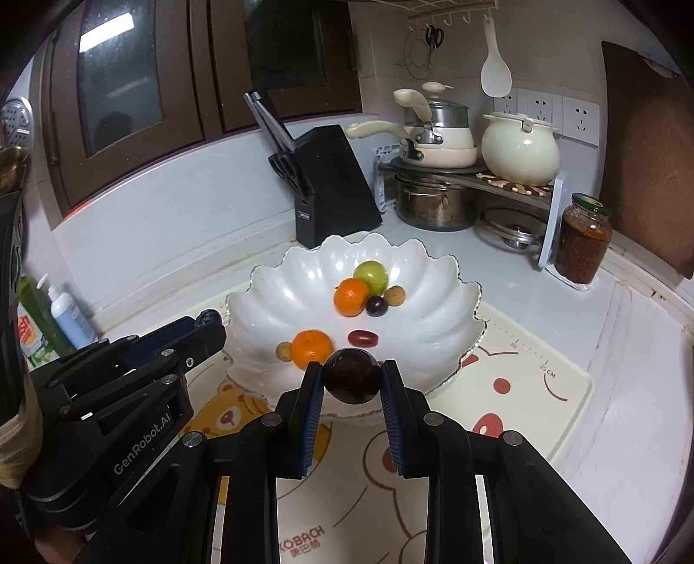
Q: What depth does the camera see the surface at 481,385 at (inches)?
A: Close to 9.8 in.
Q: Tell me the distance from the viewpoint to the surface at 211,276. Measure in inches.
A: About 19.5 in from the camera.
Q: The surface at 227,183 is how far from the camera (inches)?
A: Roughly 17.6 in from the viewpoint.
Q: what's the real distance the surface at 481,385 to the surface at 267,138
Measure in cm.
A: About 54.6 cm.
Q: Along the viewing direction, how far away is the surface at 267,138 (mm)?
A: Its depth is about 444 mm.
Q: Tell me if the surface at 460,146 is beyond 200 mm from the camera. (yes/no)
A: Yes.
